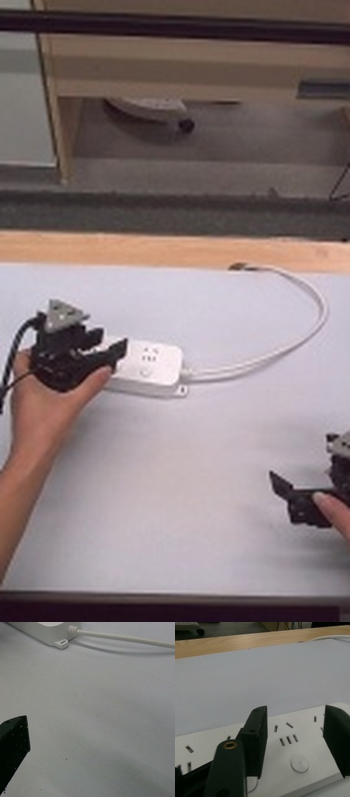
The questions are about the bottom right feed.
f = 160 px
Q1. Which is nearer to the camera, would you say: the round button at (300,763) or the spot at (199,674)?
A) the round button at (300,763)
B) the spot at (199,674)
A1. A

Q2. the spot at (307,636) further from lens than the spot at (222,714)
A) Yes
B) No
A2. A

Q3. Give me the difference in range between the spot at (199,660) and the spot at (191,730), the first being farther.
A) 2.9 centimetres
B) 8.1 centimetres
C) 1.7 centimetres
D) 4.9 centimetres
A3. B

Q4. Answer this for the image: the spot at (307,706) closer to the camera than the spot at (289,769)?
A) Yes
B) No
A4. B

